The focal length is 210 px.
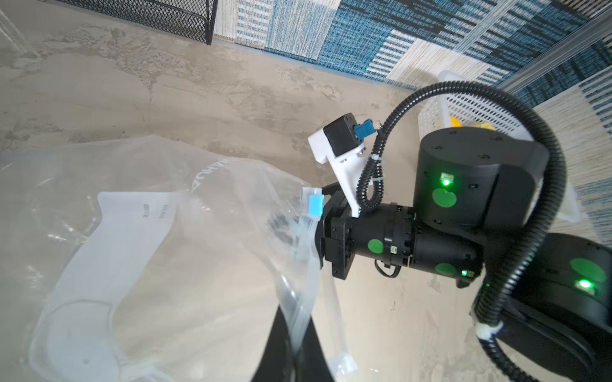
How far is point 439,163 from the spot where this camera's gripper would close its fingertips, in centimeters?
13.2

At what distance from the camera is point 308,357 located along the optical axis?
0.065 m

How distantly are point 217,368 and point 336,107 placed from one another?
48.1 centimetres

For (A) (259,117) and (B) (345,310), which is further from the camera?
(A) (259,117)

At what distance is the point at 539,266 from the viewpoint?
139mm

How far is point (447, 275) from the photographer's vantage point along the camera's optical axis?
0.611ft

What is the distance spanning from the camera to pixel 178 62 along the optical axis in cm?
40.8

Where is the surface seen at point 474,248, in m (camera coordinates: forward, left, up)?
(0.172, -0.145, -0.048)

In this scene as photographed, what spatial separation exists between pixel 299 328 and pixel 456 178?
13.8 centimetres

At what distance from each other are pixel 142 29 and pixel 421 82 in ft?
2.255

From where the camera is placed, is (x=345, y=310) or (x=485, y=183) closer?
(x=485, y=183)

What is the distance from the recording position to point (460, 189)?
5.76 inches

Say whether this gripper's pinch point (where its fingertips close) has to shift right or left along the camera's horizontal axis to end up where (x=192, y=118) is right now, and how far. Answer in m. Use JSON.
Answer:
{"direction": "left", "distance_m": 0.177}

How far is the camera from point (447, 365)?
1.191 feet

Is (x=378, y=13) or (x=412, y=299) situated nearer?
(x=412, y=299)

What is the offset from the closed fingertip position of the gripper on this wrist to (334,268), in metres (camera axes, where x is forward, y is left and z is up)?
(0.123, -0.042, -0.029)

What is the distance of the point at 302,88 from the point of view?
0.480 metres

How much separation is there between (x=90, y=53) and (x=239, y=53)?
25.5 centimetres

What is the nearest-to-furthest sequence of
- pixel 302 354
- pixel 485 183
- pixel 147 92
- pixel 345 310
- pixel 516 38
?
pixel 302 354, pixel 485 183, pixel 345 310, pixel 147 92, pixel 516 38

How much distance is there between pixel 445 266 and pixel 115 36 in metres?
0.589

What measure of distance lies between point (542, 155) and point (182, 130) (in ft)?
1.381

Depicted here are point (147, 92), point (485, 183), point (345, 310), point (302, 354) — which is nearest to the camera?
point (302, 354)

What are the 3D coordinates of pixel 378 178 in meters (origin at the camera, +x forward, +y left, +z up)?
(0.196, -0.077, 0.006)

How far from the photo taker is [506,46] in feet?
1.739

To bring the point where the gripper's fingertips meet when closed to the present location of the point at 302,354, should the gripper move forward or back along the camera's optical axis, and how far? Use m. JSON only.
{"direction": "back", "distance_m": 0.027}

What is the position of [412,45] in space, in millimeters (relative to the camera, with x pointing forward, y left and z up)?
(519, -288, 316)

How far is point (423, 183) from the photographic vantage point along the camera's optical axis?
0.547 feet
